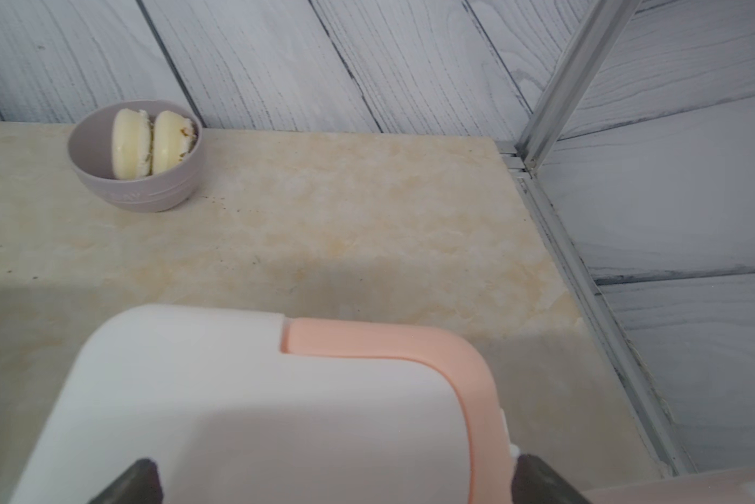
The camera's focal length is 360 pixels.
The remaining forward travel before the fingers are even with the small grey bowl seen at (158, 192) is 242 mm.
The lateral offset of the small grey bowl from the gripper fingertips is 162 mm to the left.
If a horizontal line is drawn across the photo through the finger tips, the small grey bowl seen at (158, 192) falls above it.
